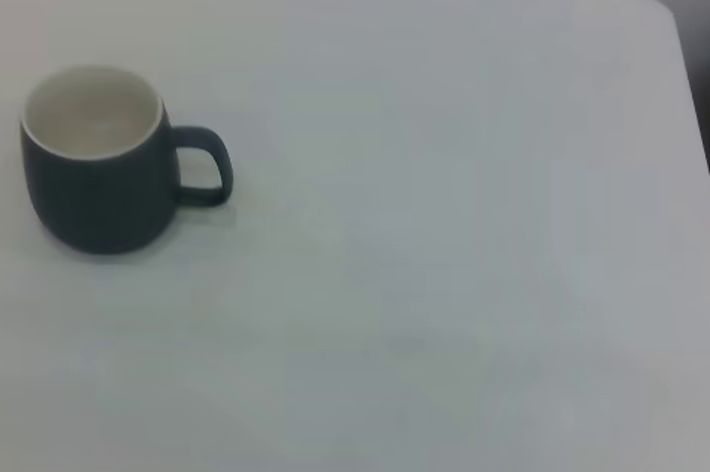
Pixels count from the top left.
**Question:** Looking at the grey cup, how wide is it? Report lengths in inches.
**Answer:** 4.0

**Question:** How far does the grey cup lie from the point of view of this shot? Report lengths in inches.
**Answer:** 20.2

